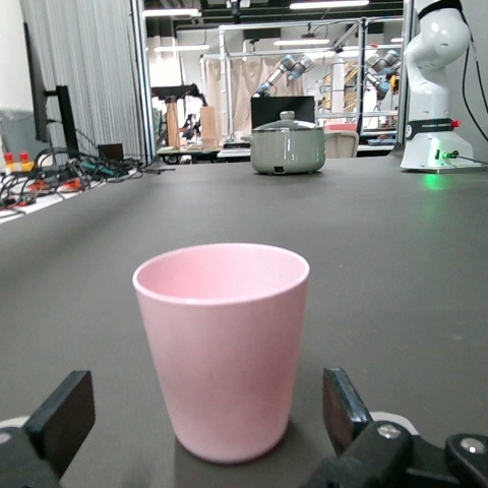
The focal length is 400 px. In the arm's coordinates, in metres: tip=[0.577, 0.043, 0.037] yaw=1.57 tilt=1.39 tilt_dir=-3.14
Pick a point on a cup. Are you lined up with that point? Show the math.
Cup: pixel (223, 347)
Spot straight below the gripper: (215, 441)
Error right in the image ≈ 0.008 m
Error up in the image ≈ -0.014 m, ignoring height (the point only appears above the landing spot because of the viewpoint)
Image right, in the arm's axes = (cos(yaw), sin(yaw)) = (cos(1.57), sin(1.57)) = (0.001, 1.000)
Image up, in the arm's axes = (-sin(yaw), cos(yaw)) = (-1.000, 0.001)
Move = error right * image right + error up * image up = 0.008 * (0.001, 1.000) + (-0.014) * (-1.000, 0.001) = (0.014, 0.008) m
New position = tip + move = (0.577, 0.043) + (0.014, 0.008) = (0.591, 0.051) m
Length of the move = sqrt(0.014^2 + 0.008^2) = 0.016 m
Lined up (within 0.02 m)? 0.016 < 0.02, so yes
